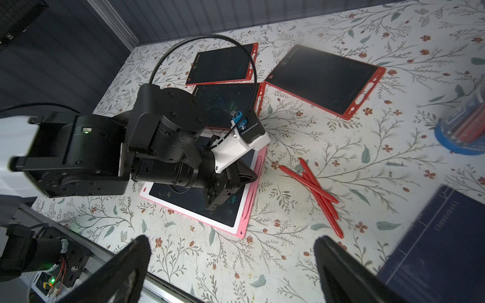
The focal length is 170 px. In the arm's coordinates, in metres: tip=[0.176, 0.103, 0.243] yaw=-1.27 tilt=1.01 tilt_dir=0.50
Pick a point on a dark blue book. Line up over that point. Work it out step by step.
Dark blue book: at (433, 269)
Spot straight below the gripper: (277, 250)
Gap right in the image: about 0.194 m
Gap up in the image: about -0.019 m
Image right, in the arm's axes = (cos(yaw), sin(yaw)) = (cos(-1.27), sin(-1.27)) = (0.296, -0.955)
Image up, in the arm's axes = (-sin(yaw), cos(yaw)) = (0.955, 0.296)
Move = gap right * image right + gap up * image up = 0.194 * (0.296, -0.955) + (-0.019) * (0.955, 0.296) = (0.039, -0.191) m
Goal = tip + move = (0.176, 0.103) + (0.039, -0.191) = (0.215, -0.088) m
Length of the move = sqrt(0.039^2 + (-0.191)^2) = 0.195 m
Lined up already (within 0.02 m)? 0.195 >= 0.02, so no
